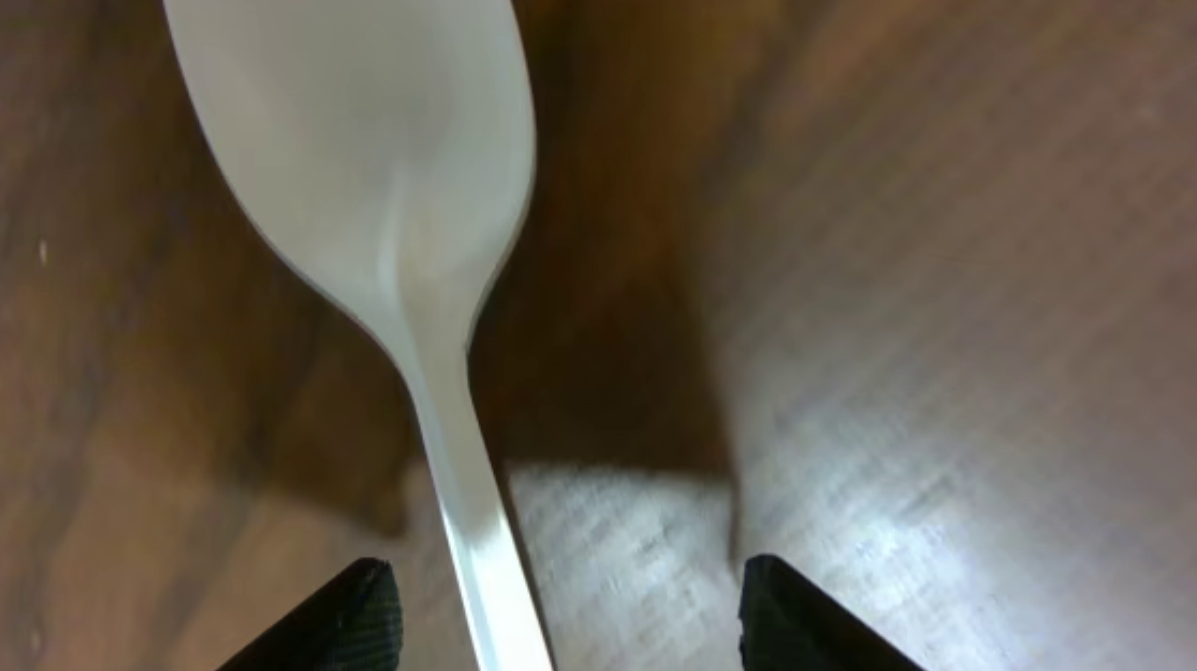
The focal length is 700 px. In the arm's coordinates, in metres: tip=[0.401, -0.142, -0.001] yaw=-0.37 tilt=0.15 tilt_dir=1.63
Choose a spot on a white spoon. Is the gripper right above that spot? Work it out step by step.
White spoon: at (357, 71)
Spot straight below the gripper: (562, 566)
Gap right in the picture ≈ -0.025 m
Gap up in the picture ≈ 0.069 m
Picture right, in the arm's axes = (cos(yaw), sin(yaw)) = (cos(-0.37), sin(-0.37)) = (0.932, -0.362)
Picture up, in the arm's axes = (-sin(yaw), cos(yaw)) = (0.362, 0.932)
Move = gap right × picture right + gap up × picture up = -0.025 × (0.932, -0.362) + 0.069 × (0.362, 0.932) = (0.002, 0.073) m
Goal = tip + move = (0.401, -0.142) + (0.002, 0.073) = (0.403, -0.069) m
Distance to move = √(0.002² + 0.073²) = 0.073 m
Lined up (within 0.02 m)? 0.073 ≥ 0.02, so no
